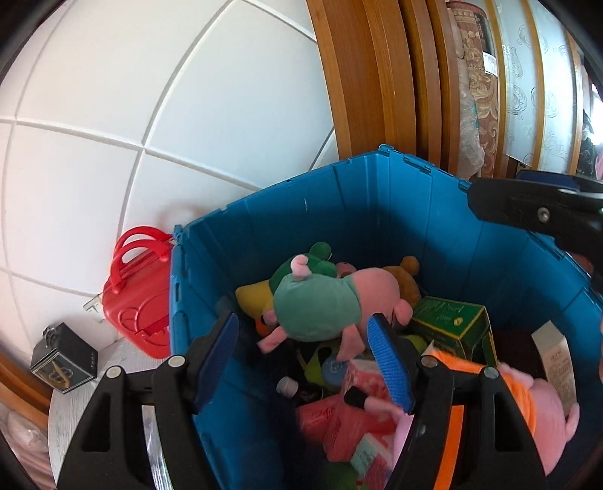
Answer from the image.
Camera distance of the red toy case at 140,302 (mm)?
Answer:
Somewhere near 368 mm.
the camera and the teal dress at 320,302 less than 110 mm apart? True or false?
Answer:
false
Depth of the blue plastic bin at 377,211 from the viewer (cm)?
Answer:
Roughly 45.2 cm from the viewpoint.
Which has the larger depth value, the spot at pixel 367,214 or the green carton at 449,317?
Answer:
The spot at pixel 367,214 is the farther one.
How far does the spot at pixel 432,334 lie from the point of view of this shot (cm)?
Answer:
Depth: 26.5 cm.
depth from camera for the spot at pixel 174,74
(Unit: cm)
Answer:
Approximately 30.8 cm.
